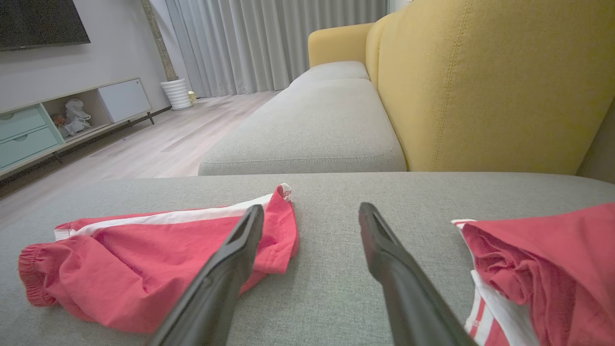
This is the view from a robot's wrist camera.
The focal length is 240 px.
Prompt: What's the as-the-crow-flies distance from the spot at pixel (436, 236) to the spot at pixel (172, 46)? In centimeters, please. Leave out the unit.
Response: 426.9

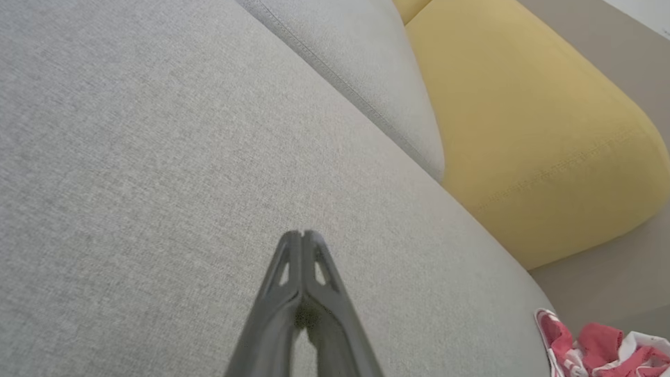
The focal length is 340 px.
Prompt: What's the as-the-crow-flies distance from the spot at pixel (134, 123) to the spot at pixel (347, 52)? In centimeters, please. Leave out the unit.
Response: 50.6

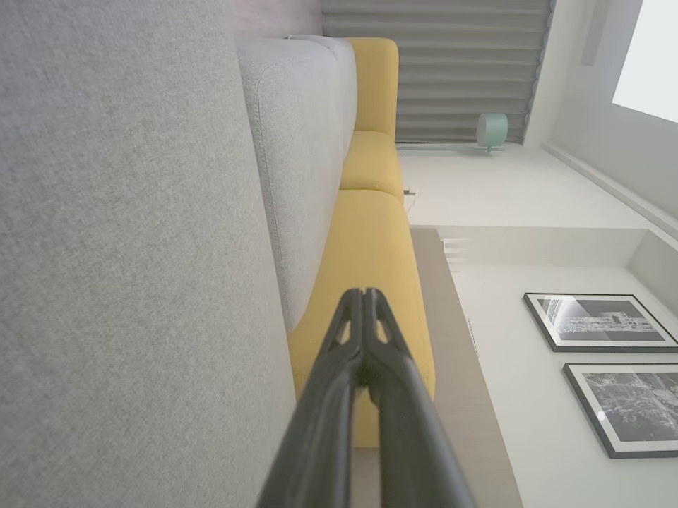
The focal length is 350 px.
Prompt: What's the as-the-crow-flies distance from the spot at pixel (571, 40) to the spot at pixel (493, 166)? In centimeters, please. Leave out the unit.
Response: 146.2

